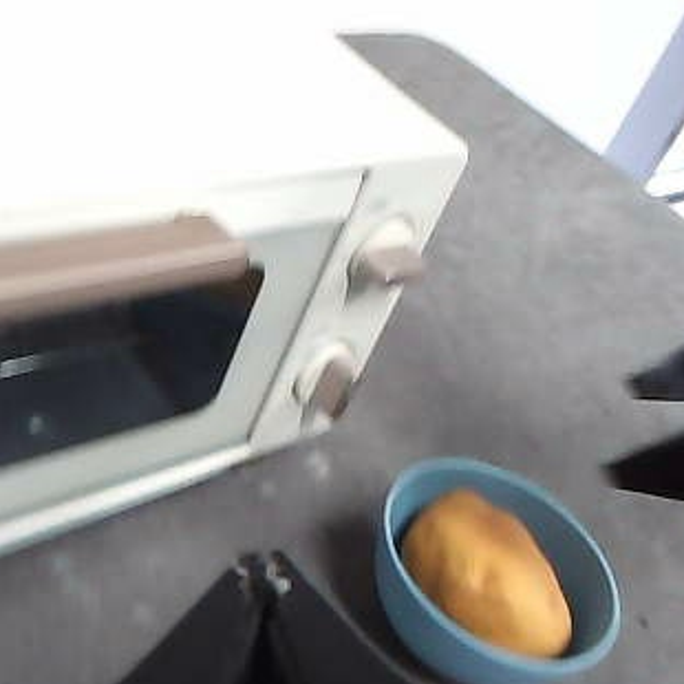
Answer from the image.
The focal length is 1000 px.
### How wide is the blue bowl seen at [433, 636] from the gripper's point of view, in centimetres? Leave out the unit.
12.1

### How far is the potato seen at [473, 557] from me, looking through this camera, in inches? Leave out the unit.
18.8

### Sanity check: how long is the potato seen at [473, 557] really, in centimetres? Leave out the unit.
9.0

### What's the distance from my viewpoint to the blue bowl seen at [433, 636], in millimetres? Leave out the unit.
459

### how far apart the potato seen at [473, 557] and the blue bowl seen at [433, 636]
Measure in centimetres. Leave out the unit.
4.4

